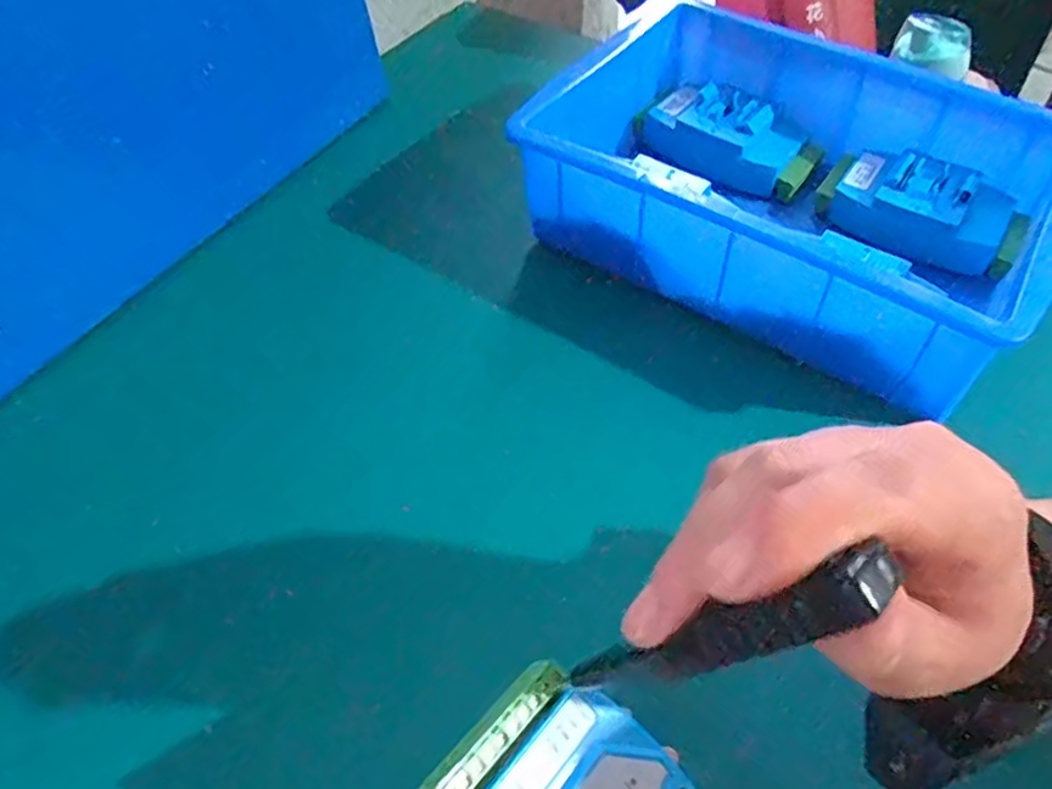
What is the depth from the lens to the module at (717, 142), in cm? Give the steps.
Edge pixels: (648, 108), (807, 180)
Physical span across the view ≈ 12.0 cm
Span in the image = sqrt((807 - 648)^2 + (180 - 108)^2) = 175 px
Focal length ≈ 730 px
Depth = focal length * physical span / span in the image = 730 * 12.0 / 175 = 50.1 cm
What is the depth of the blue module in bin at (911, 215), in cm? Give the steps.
Edge pixels: (826, 178), (1025, 241)
Physical span across the view ≈ 13.3 cm
Span in the image = sqrt((1025 - 826)^2 + (241 - 178)^2) = 209 px
Depth = focal length * physical span / span in the image = 730 * 13.3 / 209 = 46.5 cm
